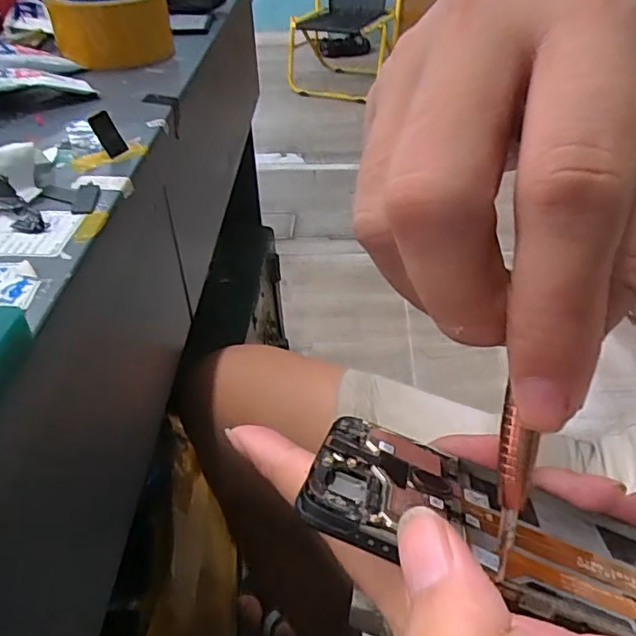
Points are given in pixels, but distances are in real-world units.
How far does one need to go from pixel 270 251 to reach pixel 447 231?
36.68 inches

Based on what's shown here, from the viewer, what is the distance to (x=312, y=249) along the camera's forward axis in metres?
1.60

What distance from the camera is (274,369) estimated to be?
0.51m

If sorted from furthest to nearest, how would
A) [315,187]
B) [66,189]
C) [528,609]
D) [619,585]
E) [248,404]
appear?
[315,187], [248,404], [66,189], [619,585], [528,609]

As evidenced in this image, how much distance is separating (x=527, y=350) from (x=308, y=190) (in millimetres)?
1857

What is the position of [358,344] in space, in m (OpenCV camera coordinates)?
(0.092, 0.060, 1.278)

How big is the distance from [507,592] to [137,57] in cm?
51.0

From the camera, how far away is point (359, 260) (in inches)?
61.24

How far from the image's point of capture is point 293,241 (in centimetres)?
161.6

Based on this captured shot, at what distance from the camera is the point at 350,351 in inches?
49.74

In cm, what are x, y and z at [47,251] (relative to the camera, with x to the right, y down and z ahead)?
(-12.5, -3.1, 26.4)

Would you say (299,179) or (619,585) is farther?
(299,179)

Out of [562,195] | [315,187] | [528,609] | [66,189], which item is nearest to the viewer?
[562,195]

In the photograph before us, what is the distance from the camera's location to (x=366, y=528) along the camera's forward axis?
145mm

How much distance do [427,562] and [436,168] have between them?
8.2 centimetres

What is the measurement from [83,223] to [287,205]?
60.44 inches

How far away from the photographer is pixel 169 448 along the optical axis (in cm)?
69.0

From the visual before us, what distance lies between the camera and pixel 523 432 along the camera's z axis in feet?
0.42

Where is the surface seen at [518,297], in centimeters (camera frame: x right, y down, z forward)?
(4.1, -0.4, 11.5)

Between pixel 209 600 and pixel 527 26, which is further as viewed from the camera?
pixel 209 600

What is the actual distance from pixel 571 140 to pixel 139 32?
47.2 cm

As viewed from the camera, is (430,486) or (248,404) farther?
(248,404)

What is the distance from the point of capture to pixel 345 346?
4.169 feet
